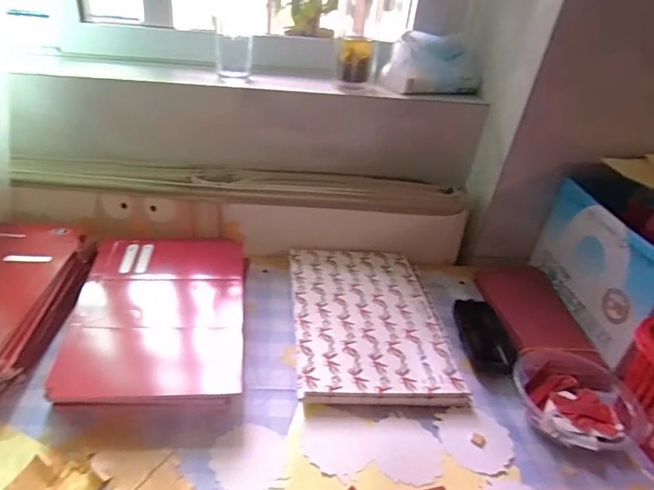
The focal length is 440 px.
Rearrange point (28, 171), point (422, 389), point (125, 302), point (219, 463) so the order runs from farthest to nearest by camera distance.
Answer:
point (28, 171) → point (125, 302) → point (422, 389) → point (219, 463)

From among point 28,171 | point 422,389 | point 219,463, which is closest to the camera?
point 219,463

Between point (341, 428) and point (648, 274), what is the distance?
366 mm

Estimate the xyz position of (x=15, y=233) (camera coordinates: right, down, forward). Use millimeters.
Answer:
(-430, -15, 571)

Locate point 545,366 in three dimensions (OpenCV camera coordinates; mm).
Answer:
(246, 139, 529)

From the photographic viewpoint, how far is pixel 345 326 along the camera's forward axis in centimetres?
54.2

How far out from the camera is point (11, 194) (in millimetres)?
590

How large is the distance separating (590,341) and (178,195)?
0.58 meters

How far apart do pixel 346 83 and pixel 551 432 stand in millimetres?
520

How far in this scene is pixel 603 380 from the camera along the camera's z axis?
19.82 inches

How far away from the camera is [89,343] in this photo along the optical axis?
490 millimetres

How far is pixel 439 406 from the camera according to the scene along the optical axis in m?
0.48

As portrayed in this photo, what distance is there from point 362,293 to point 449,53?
38.8 cm

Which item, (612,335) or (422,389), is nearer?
(422,389)

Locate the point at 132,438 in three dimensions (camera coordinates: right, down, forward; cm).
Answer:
(-18.6, 18.5, 40.4)

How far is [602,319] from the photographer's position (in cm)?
57.2

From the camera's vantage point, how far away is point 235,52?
0.66m

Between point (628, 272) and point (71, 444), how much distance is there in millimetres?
606

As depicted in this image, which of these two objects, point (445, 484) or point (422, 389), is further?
point (422, 389)

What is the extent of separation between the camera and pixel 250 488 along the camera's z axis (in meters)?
0.38

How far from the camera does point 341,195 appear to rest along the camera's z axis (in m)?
0.70

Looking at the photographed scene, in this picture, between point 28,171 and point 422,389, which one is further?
point 28,171

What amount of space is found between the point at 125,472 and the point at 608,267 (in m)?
0.57
